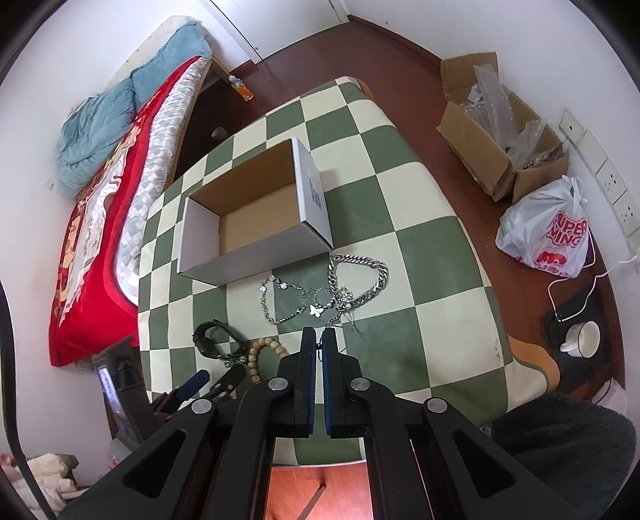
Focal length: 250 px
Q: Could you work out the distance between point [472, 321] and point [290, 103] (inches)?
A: Roughly 18.4 in.
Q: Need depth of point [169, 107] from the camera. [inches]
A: Depth: 31.1 in.
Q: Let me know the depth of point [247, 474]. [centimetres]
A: I'd estimate 4.2 cm.
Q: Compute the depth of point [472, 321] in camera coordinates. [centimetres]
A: Point [472, 321] sits about 19.6 cm away.
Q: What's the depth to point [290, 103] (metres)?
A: 0.395 m from the camera.
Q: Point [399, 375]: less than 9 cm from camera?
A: No.
